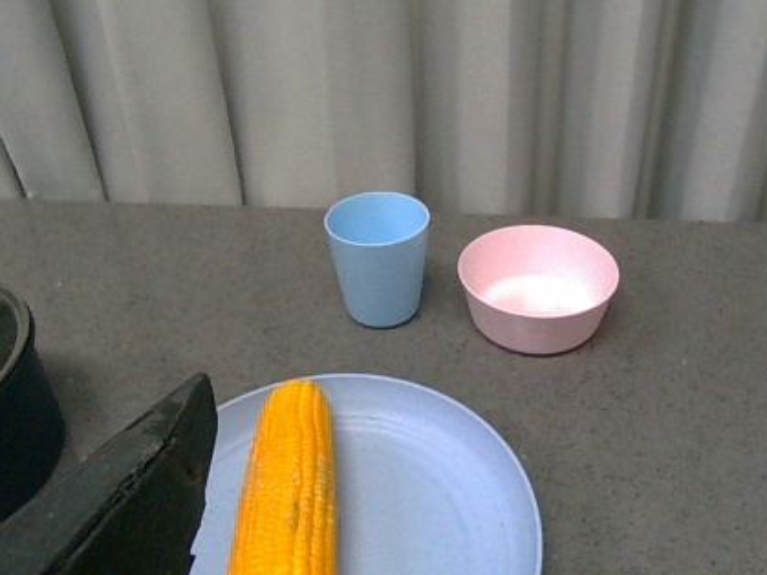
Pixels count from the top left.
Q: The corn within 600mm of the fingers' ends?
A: yes
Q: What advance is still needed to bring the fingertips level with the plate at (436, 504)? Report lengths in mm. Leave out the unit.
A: 204
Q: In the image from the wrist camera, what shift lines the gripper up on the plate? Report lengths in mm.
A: 11 to the left, then 274 down
